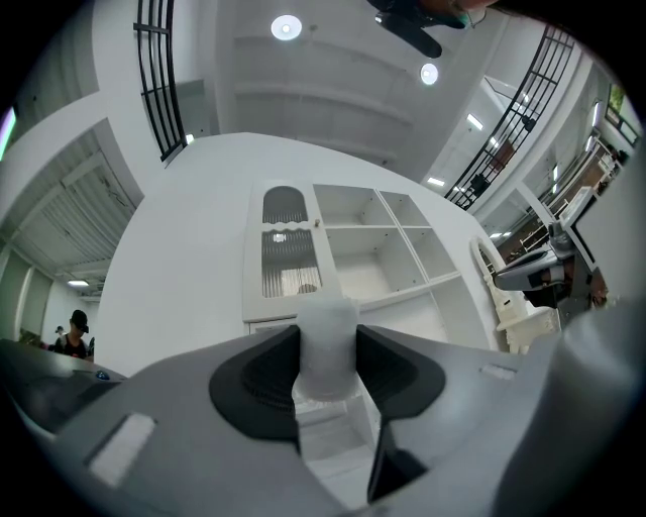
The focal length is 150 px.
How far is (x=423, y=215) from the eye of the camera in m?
0.821

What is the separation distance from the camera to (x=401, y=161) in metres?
4.184

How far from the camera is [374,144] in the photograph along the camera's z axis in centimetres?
379.1

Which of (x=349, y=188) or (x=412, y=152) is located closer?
(x=349, y=188)

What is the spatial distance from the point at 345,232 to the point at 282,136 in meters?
4.303

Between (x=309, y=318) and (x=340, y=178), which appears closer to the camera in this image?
(x=309, y=318)

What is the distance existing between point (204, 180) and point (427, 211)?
2025 mm

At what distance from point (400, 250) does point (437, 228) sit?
86.4cm

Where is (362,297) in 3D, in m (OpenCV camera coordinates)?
(0.187, 0.208, 0.727)

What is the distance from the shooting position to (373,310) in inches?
27.82

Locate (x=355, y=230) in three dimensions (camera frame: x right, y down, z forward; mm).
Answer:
(134, -109, 655)

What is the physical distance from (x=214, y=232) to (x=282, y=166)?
84.7 cm

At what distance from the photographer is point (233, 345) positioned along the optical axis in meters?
0.071

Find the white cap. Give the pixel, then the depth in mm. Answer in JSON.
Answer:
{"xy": [328, 344], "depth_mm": 100}

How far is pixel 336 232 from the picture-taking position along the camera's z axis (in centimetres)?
63.6

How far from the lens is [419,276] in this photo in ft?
1.947

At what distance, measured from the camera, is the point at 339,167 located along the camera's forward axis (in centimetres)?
139.5

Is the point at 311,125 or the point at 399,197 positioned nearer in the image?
the point at 399,197
